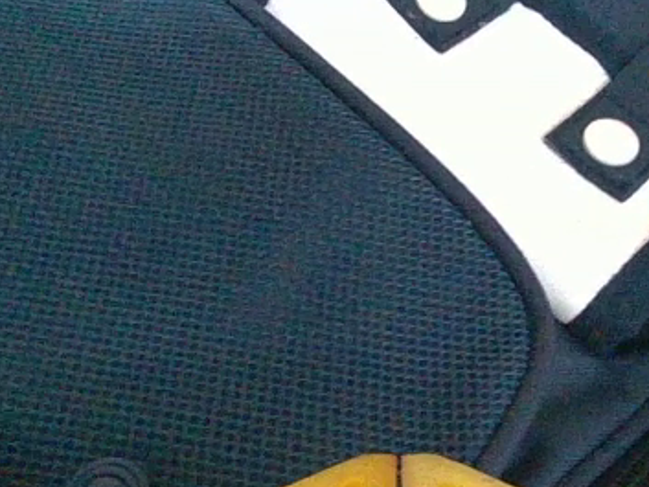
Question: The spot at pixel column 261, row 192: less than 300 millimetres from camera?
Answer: yes

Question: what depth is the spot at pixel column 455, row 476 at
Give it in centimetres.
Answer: approx. 8.2 centimetres

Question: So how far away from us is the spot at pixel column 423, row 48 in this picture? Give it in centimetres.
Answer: approx. 17.6 centimetres

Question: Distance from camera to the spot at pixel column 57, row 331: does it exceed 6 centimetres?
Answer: yes

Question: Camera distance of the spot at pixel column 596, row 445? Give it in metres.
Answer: approx. 0.134 metres

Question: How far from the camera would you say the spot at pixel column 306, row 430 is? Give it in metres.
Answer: approx. 0.127 metres

